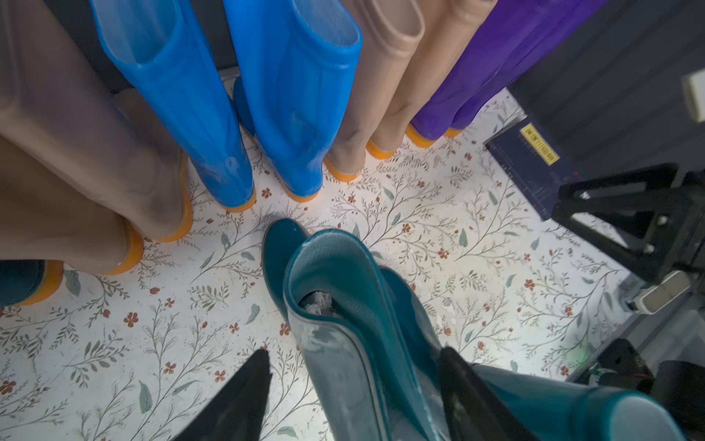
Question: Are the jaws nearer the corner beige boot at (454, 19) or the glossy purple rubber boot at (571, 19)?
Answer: The corner beige boot.

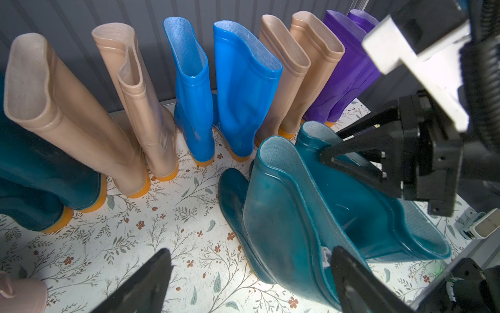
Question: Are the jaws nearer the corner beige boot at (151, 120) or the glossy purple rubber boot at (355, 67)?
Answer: The corner beige boot.

